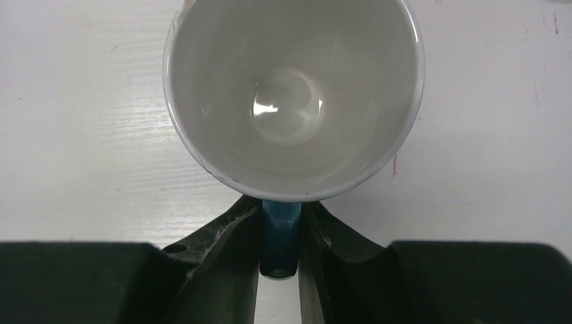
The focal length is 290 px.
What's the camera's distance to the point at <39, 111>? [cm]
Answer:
19.6 centimetres.
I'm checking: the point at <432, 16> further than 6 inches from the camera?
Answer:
yes
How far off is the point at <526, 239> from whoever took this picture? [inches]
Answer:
I'd estimate 8.1 inches.
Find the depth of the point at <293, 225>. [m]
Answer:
The point at <293, 225> sits about 0.111 metres away.
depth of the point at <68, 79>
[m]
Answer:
0.195 metres, roughly.
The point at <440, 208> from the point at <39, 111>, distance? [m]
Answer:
roughly 0.285 metres
